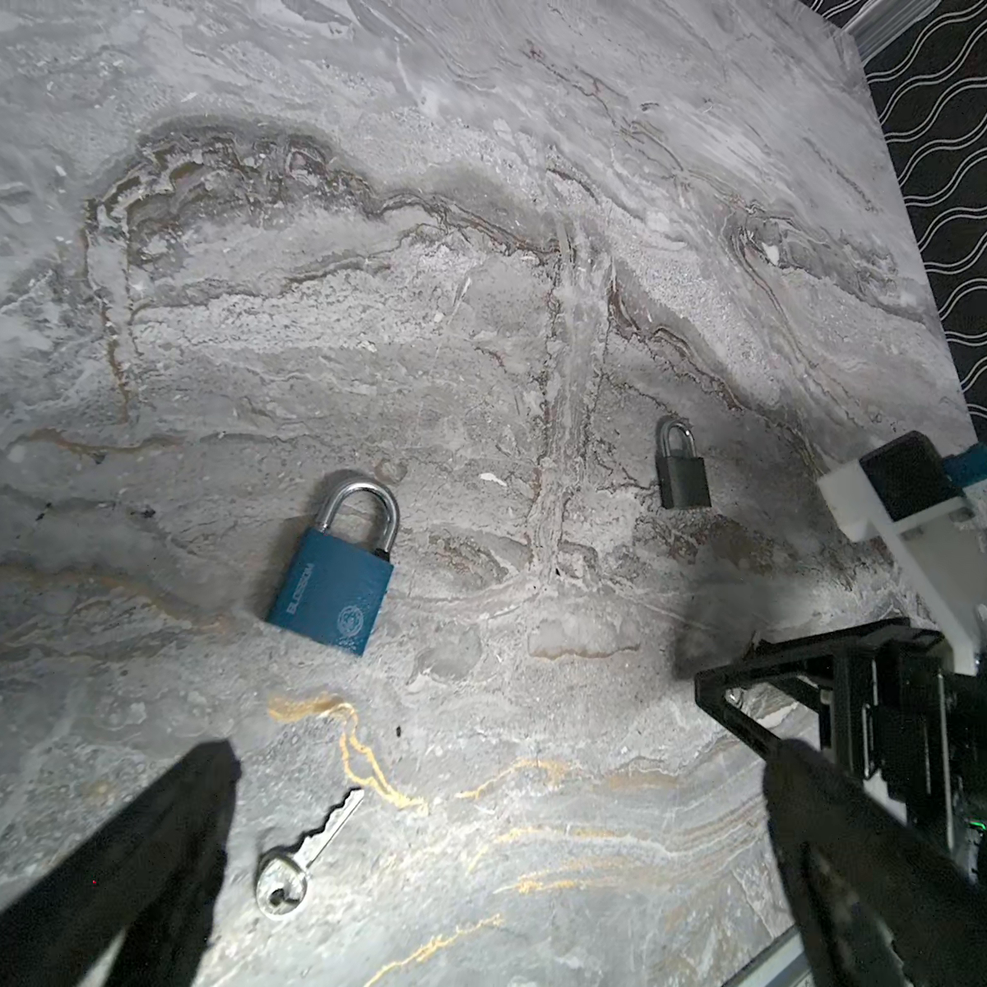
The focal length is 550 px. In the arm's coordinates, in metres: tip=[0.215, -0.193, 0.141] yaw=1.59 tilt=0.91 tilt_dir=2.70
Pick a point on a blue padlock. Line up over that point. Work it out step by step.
Blue padlock: at (328, 601)
Where the gripper would land: (316, 716)
Gap right in the picture: about -0.003 m
Gap up in the picture: about 0.037 m
Picture right, in the arm's axes = (cos(yaw), sin(yaw)) = (cos(1.59), sin(1.59)) = (-0.019, 1.000)
Picture up, in the arm's axes = (-sin(yaw), cos(yaw)) = (-1.000, -0.019)
Move = gap right * picture right + gap up * picture up = -0.003 * (-0.019, 1.000) + 0.037 * (-1.000, -0.019) = (-0.037, -0.004) m
Target = tip + move = (0.215, -0.193) + (-0.037, -0.004) = (0.178, -0.197) m
Length of the move = sqrt((-0.037)^2 + (-0.004)^2) = 0.037 m
Lined up to begin with (within 0.02 m)? 0.037 >= 0.02, so no
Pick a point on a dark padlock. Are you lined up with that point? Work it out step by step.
Dark padlock: at (684, 481)
Where the gripper would land: (316, 716)
Gap right in the picture: about 0.192 m
Gap up in the picture: about 0.108 m
Picture right, in the arm's axes = (cos(yaw), sin(yaw)) = (cos(1.59), sin(1.59)) = (-0.019, 1.000)
Picture up, in the arm's axes = (-sin(yaw), cos(yaw)) = (-1.000, -0.019)
Move = gap right * picture right + gap up * picture up = 0.192 * (-0.019, 1.000) + 0.108 * (-1.000, -0.019) = (-0.112, 0.190) m
Target = tip + move = (0.215, -0.193) + (-0.112, 0.190) = (0.103, -0.003) m
Length of the move = sqrt((-0.112)^2 + 0.190^2) = 0.221 m
Lined up (within 0.02 m)? 0.221 >= 0.02, so no
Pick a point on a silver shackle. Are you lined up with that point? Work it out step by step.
Silver shackle: at (355, 484)
Where the gripper would land: (316, 716)
Gap right in the picture: about 0.006 m
Gap up in the picture: about 0.083 m
Picture right, in the arm's axes = (cos(yaw), sin(yaw)) = (cos(1.59), sin(1.59)) = (-0.019, 1.000)
Picture up, in the arm's axes = (-sin(yaw), cos(yaw)) = (-1.000, -0.019)
Move = gap right * picture right + gap up * picture up = 0.006 * (-0.019, 1.000) + 0.083 * (-1.000, -0.019) = (-0.083, 0.004) m
Target = tip + move = (0.215, -0.193) + (-0.083, 0.004) = (0.132, -0.189) m
Length of the move = sqrt((-0.083)^2 + 0.004^2) = 0.083 m
Lined up (within 0.02 m)? 0.083 >= 0.02, so no
